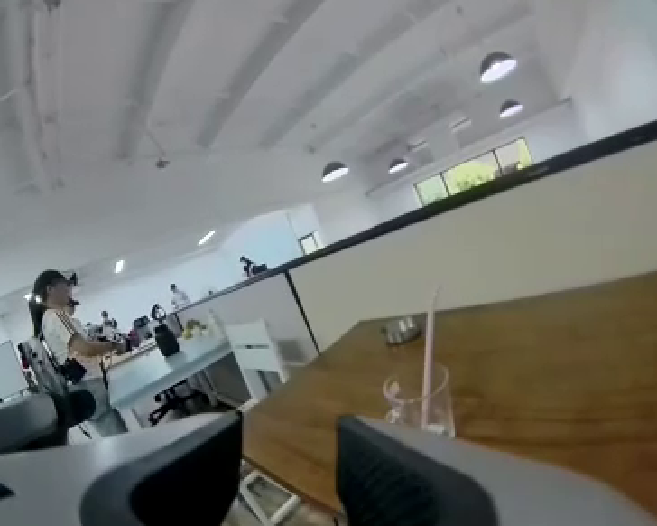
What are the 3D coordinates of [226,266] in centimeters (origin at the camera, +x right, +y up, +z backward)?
(-201.9, -6.0, -515.3)

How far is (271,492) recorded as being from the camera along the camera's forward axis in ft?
3.504

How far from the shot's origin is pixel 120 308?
4.053m

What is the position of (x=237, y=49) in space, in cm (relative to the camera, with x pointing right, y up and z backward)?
(-105.2, 271.1, -284.0)

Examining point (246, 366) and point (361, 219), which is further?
point (361, 219)

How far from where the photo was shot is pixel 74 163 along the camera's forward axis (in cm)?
282.2

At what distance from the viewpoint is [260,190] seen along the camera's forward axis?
15.986 feet

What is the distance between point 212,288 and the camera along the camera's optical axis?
4.927 m

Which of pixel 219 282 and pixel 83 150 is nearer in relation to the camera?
pixel 83 150

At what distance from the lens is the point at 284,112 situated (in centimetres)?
452.2

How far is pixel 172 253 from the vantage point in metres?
4.678

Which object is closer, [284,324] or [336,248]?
[336,248]

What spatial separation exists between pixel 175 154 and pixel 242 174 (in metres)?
1.235

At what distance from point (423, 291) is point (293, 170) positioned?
5117 millimetres

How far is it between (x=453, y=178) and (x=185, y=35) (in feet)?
17.801

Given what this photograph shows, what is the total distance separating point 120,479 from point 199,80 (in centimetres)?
414.1

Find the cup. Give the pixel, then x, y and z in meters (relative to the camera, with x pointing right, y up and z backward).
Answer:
[419, 400], at (0.105, -0.150, -0.280)

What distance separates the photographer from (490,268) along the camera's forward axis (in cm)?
65.4
